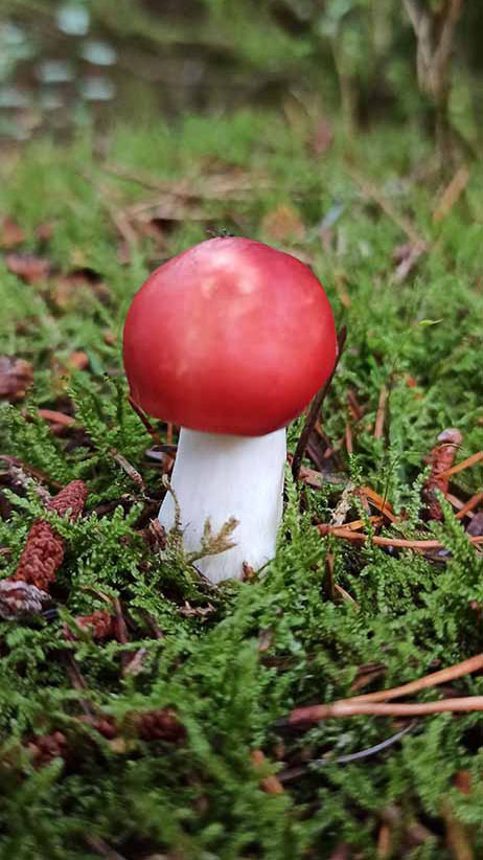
Operator: Quick one: the dead brown stick at (316, 410) or the fallen twig at (348, 756), which is farther out from the camera?
Robot: dead brown stick
Operator: Whats the length of the russula mushroom at (230, 385)
I need it in m. Just the number.
Robot: 0.058
Operator: i need the depth for the russula mushroom at (230, 385)
I need it in m. Just the number.
Robot: 0.177
Operator: Measure the width of the white mushroom stem from the image. I need it in m. Just the number.
Robot: 0.022
